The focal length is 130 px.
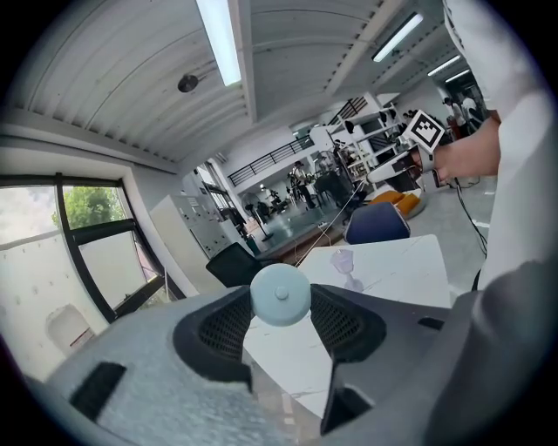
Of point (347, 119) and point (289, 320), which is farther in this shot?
point (347, 119)

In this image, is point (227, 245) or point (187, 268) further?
point (227, 245)

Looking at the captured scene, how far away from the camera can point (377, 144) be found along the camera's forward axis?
4.18m

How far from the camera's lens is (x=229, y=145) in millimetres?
2418

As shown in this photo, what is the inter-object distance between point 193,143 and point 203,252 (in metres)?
2.13

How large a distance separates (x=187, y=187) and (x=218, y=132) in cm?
136.7

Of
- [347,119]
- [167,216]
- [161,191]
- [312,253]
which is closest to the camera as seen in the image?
[312,253]

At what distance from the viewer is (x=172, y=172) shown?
209.0cm

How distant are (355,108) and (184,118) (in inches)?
295.49

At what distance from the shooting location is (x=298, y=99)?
7.125 ft

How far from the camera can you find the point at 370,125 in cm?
395.7

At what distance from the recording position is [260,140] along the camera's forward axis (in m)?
4.86

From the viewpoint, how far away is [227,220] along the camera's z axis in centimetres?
258.3

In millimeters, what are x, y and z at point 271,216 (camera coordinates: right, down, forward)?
(-224, -179, 4765)

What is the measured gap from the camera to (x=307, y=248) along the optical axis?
2.44 metres

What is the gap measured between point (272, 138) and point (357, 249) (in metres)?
5.58

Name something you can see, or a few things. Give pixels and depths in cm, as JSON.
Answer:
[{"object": "case", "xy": [281, 295], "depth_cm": 8.5}]

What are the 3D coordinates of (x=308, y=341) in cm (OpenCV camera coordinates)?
(10.0, 39.2, 33.6)
